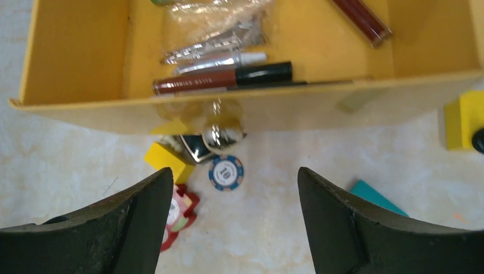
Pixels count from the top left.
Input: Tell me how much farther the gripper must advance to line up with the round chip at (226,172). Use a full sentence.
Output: The round chip at (226,172) lies ahead of the gripper tips, along the gripper axis, by 2.7 inches.
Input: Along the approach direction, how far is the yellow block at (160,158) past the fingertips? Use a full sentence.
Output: In the gripper's forward direction, the gap from the tips to the yellow block at (160,158) measures 3.1 inches.
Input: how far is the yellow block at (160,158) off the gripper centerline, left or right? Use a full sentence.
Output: In the left-right direction, the yellow block at (160,158) is displaced from the claw by 3.4 inches left.
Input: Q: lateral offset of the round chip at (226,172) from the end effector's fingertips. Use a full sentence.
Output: The left/right displacement of the round chip at (226,172) relative to the tool tip is 0.5 inches left.
